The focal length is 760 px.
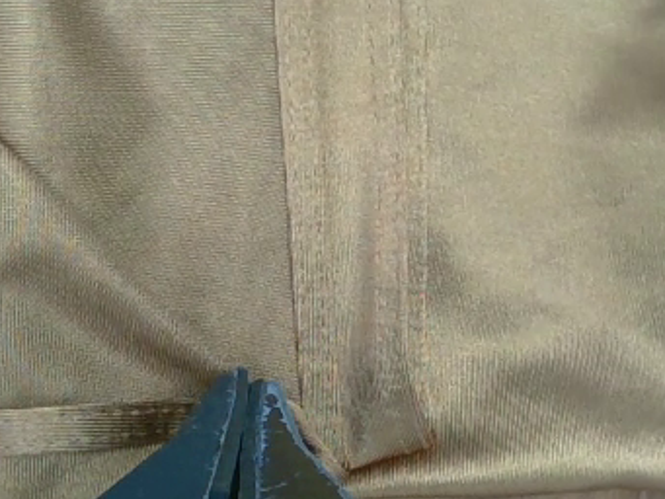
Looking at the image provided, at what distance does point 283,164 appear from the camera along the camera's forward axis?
0.15 metres

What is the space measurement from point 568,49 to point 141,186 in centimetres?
9.6

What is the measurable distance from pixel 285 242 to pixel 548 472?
0.248 feet

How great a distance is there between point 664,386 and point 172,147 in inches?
4.63

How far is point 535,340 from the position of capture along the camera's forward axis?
6.44 inches

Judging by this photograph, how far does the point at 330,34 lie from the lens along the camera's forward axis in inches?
6.08

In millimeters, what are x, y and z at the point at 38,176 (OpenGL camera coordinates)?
(-56, 14, -141)

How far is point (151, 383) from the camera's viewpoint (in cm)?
14.7

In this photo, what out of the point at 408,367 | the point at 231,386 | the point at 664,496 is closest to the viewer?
the point at 231,386

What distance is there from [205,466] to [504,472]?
0.285ft

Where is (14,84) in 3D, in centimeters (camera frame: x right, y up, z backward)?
(-5.9, 3.1, -13.9)

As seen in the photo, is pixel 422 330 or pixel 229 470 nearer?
pixel 229 470

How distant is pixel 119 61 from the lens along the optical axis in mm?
145

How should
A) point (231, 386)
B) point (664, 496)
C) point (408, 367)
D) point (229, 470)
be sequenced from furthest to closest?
point (664, 496) > point (408, 367) > point (231, 386) > point (229, 470)

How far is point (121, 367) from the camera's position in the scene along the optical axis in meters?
0.15

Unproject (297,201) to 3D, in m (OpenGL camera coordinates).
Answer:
(-0.007, 0.009, -0.153)

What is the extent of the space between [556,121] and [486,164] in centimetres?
1.9

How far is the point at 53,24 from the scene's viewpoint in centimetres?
14.1

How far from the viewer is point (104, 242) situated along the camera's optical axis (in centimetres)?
14.5

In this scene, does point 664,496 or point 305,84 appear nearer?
point 305,84

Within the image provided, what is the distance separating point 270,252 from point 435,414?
4.8 cm

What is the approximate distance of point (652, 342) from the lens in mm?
169

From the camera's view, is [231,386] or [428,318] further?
[428,318]
